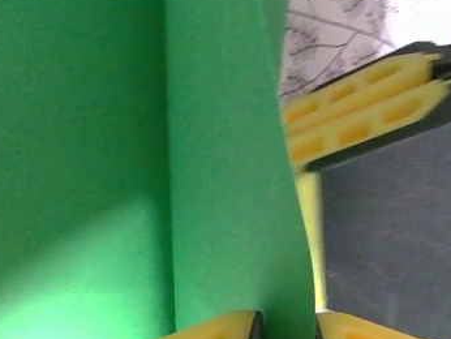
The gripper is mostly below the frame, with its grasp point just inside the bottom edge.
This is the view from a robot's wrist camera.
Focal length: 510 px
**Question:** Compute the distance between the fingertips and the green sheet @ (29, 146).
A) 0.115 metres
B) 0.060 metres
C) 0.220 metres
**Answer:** B) 0.060 metres

